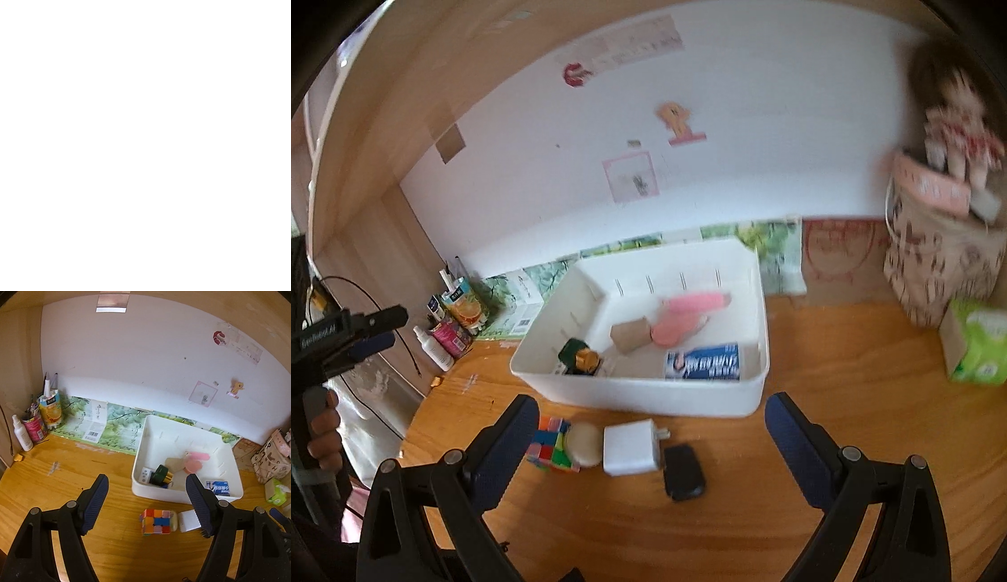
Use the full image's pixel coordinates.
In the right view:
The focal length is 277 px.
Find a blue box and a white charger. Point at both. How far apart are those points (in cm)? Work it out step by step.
Blue box: pixel (703, 362), depth ~ 28.1 cm
White charger: pixel (630, 449), depth ~ 26.0 cm
Offset across the image ~ 11.6 cm
Depth offset = 28.1 - 26.0 = 2.1 cm
Total distance = sqrt(offset across the image**2 + depth offset**2) = sqrt(11.6**2 + 2.1**2) = 11.8 cm
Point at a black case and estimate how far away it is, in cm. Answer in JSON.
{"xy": [683, 472], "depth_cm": 23.4}
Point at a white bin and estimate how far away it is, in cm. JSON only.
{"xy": [649, 397], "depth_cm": 27.3}
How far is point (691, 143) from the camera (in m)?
0.308
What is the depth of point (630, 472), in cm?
25.7
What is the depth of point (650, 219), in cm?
40.3
